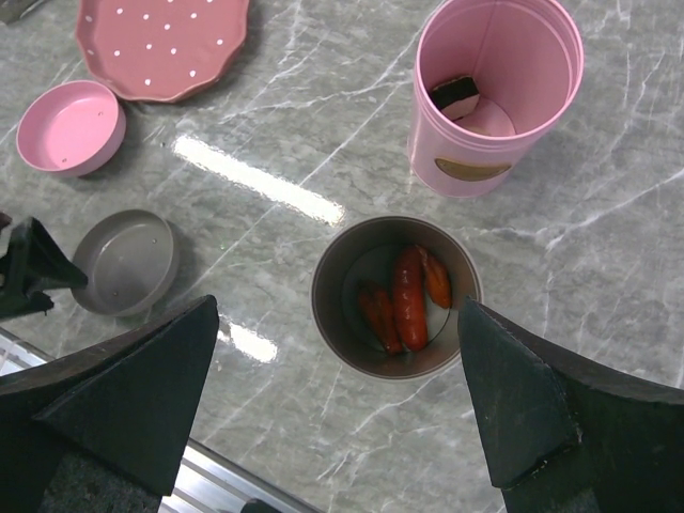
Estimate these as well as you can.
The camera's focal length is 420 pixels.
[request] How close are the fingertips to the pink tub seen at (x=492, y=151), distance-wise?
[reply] 18.2 cm
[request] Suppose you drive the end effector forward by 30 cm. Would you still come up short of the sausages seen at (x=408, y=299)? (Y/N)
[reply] N
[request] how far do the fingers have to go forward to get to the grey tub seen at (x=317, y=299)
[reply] 6.8 cm
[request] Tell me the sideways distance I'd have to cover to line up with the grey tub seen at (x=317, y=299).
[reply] left by 1.6 cm
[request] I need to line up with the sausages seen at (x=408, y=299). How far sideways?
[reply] right by 5.7 cm
